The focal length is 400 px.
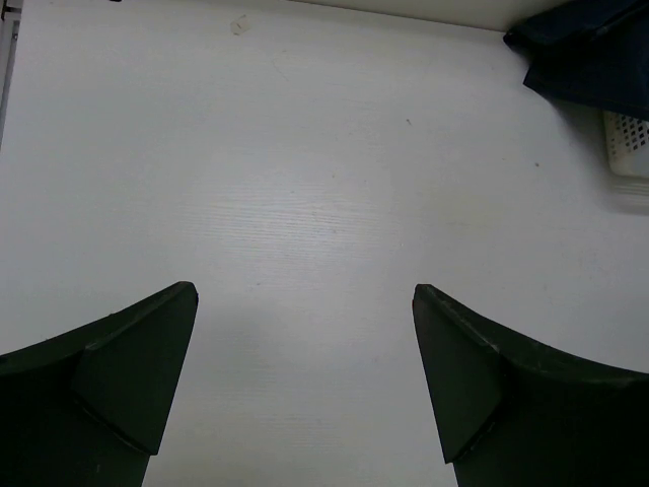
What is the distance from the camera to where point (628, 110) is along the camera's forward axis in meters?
0.506

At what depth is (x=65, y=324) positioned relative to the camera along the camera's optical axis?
437 millimetres

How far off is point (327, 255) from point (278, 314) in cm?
9.5

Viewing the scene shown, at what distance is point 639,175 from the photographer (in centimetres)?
57.0

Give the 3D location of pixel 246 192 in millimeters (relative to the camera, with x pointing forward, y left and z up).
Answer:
(498, 87, 69)

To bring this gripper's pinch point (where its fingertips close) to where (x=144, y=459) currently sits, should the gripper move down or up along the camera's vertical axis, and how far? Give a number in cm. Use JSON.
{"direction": "down", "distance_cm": 4.2}

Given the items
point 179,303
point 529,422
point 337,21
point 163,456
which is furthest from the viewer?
point 337,21

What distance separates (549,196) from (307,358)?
0.418 m

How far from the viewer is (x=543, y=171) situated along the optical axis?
58.0cm

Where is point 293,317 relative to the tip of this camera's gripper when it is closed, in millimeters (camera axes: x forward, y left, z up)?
(333, 23, -67)

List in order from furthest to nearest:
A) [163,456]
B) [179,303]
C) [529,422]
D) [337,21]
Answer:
1. [337,21]
2. [163,456]
3. [179,303]
4. [529,422]

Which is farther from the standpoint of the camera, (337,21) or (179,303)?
(337,21)

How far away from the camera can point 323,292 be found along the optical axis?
494mm

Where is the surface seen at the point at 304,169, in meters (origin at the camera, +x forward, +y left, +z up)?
(0.516, 0.016, 0.100)

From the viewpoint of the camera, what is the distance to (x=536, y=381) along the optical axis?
2.58 inches

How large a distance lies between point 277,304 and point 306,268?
0.057 m

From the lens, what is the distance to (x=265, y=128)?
51.6 cm

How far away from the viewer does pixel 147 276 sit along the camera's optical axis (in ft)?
1.511

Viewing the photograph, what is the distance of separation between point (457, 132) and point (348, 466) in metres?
0.464

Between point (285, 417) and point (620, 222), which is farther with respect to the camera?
point (620, 222)

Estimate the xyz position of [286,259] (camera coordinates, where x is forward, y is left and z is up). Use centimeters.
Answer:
(49.2, 3.7, -1.5)

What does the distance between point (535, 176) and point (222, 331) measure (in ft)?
1.602

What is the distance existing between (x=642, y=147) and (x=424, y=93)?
29.9cm

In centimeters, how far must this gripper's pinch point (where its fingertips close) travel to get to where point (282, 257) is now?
34.4

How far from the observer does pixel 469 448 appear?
97 millimetres

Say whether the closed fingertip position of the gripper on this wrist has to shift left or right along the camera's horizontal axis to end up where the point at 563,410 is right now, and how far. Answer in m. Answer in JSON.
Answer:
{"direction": "right", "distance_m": 0.042}

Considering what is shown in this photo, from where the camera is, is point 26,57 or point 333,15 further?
point 333,15
